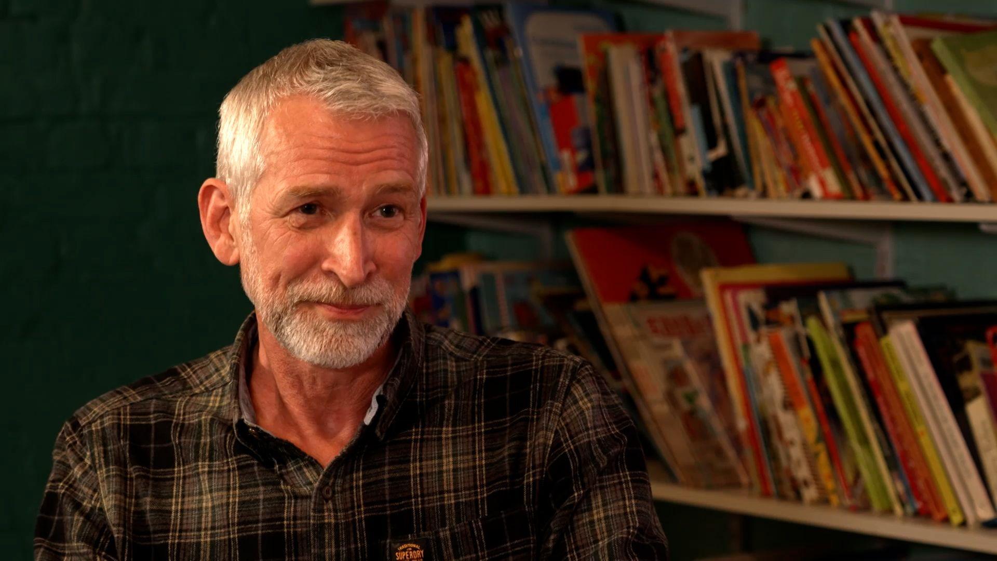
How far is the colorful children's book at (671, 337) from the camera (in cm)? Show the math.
Edges: (695, 219), (695, 487)
Real size: about 28.1 cm
Size in the image = 487 - 219 = 268 px
Focal length: about 2310 px
Depth = focal length * real size / size in the image = 2310 * 28.1 / 268 = 242.2 cm
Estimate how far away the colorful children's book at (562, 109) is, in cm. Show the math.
Edges: (579, 9), (561, 193)
Real size: about 19.9 cm
Size in the image = sqrt((579 - 561)^2 + (193 - 9)^2) = 185 px
Depth = focal length * real size / size in the image = 2310 * 19.9 / 185 = 248.5 cm
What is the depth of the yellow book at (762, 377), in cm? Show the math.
Edges: (805, 263), (805, 501)
Real size: about 23.4 cm
Size in the image = 501 - 263 = 238 px
Depth = focal length * real size / size in the image = 2310 * 23.4 / 238 = 227.1 cm
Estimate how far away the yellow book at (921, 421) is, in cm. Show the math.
Edges: (884, 336), (960, 524)
Real size: about 18.4 cm
Size in the image = sqrt((960 - 884)^2 + (524 - 336)^2) = 203 px
Depth = focal length * real size / size in the image = 2310 * 18.4 / 203 = 209.4 cm
